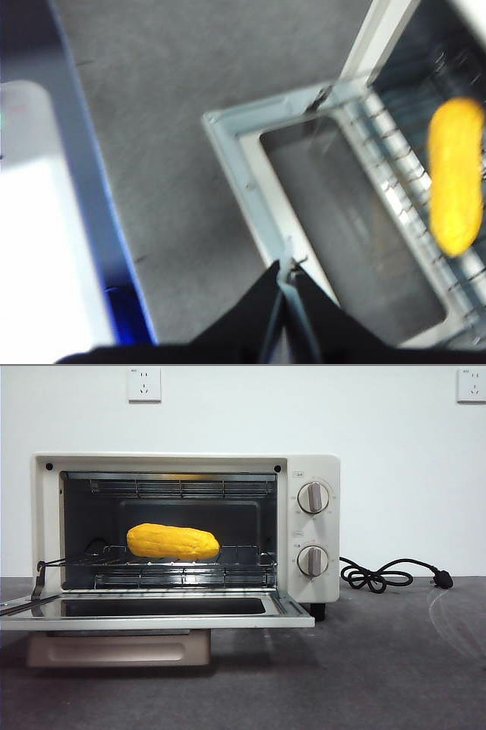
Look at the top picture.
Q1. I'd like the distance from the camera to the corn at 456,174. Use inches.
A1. 11.9 in

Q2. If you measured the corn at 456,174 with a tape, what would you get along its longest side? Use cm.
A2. 13.1 cm

